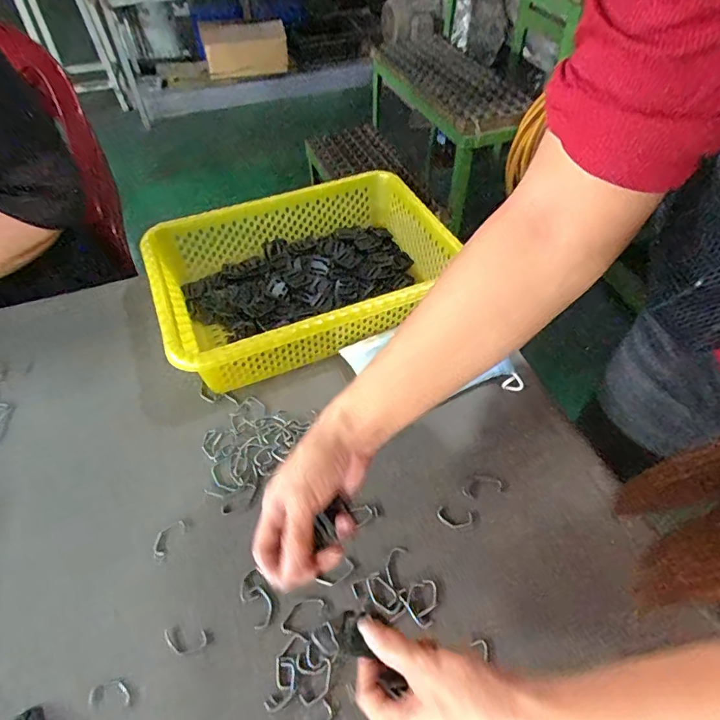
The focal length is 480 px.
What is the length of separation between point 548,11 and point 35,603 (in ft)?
5.869

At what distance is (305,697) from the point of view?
1.186ft

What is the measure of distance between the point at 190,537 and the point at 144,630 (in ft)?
0.260

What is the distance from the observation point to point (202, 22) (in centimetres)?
230.3

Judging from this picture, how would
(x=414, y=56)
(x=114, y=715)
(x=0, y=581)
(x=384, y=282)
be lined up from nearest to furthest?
1. (x=114, y=715)
2. (x=0, y=581)
3. (x=384, y=282)
4. (x=414, y=56)

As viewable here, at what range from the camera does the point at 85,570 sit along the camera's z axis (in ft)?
1.371

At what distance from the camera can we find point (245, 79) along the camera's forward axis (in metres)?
2.509

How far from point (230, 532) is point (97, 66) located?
251.4 centimetres

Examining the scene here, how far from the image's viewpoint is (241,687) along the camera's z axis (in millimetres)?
366

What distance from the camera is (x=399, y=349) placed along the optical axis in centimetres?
35.0

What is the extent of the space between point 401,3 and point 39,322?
2.162 meters

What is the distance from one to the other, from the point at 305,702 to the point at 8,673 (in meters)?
0.236

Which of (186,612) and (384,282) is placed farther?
(384,282)

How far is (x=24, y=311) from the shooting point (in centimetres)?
61.0

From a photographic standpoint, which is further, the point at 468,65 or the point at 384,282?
the point at 468,65

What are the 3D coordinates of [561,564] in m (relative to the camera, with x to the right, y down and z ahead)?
(0.174, 0.176, 0.410)

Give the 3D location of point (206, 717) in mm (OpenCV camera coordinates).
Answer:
(-115, 267, 356)

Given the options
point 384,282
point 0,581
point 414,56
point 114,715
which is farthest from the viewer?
point 414,56

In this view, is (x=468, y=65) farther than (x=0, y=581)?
Yes

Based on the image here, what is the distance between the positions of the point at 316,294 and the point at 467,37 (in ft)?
5.953

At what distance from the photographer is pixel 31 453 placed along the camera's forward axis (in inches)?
18.89

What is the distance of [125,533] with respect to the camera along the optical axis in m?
0.434

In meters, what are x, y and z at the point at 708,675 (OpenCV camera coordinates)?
(0.165, 0.149, 0.226)
